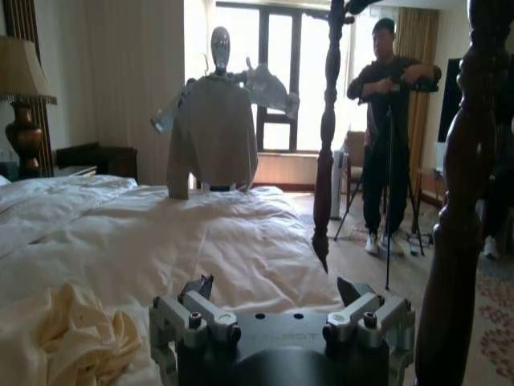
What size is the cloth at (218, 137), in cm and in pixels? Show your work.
Real span ≈ 48.8 cm
Edges: (171, 137), (254, 137)
Apparent span = 254 − 171 = 83 px
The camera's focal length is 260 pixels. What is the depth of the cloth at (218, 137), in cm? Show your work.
Depth = focal length × real span / apparent span = 260 × 48.8 / 83 = 152.9 cm
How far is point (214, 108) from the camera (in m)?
1.520
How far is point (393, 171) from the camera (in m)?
2.522
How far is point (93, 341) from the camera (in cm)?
42.8
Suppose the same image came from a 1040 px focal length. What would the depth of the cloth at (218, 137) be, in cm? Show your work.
Depth = focal length × real span / apparent span = 1040 × 48.8 / 83 = 611.5 cm
